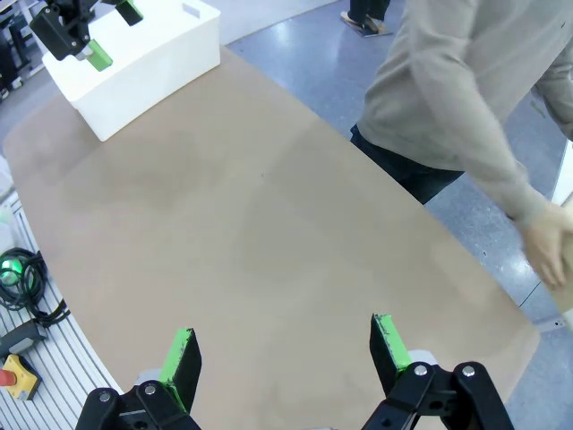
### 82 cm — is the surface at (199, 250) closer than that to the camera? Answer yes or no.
yes

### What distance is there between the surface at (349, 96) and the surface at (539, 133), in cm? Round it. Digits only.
152

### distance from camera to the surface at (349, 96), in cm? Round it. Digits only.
196

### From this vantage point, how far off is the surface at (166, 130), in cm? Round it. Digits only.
61

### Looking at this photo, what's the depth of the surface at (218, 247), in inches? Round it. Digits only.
21

